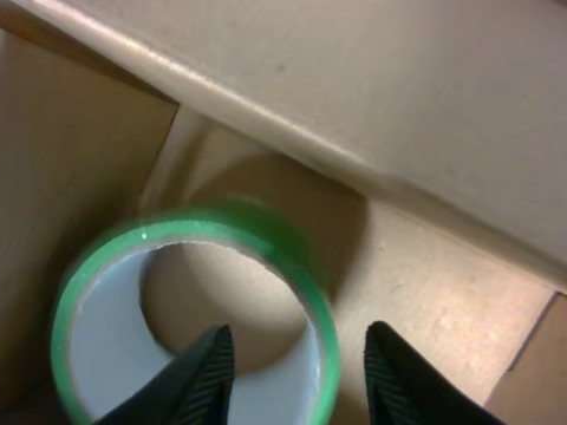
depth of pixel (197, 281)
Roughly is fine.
7 inches
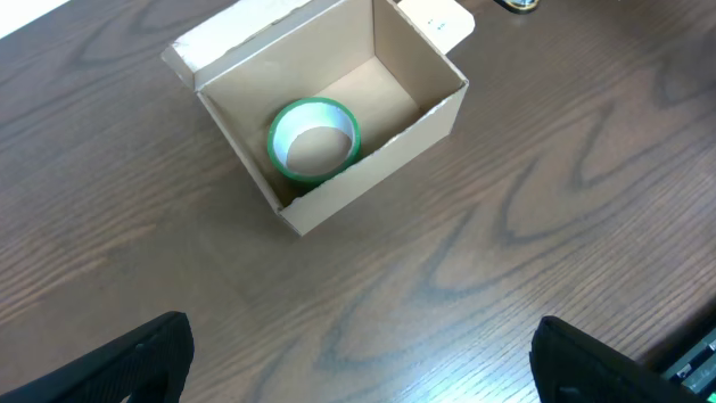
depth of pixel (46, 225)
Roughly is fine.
16 inches
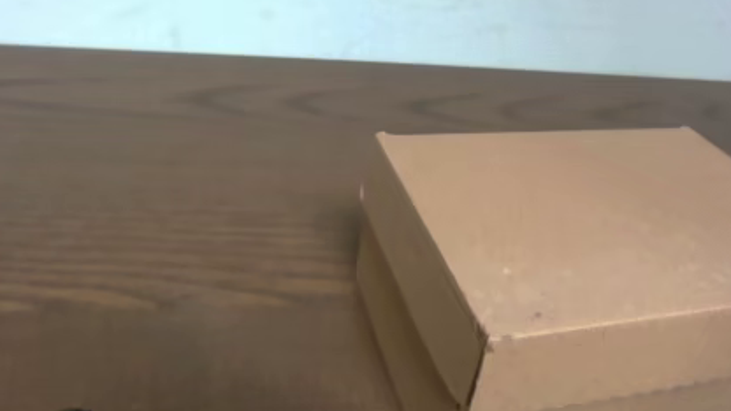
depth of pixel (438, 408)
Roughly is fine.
9 inches
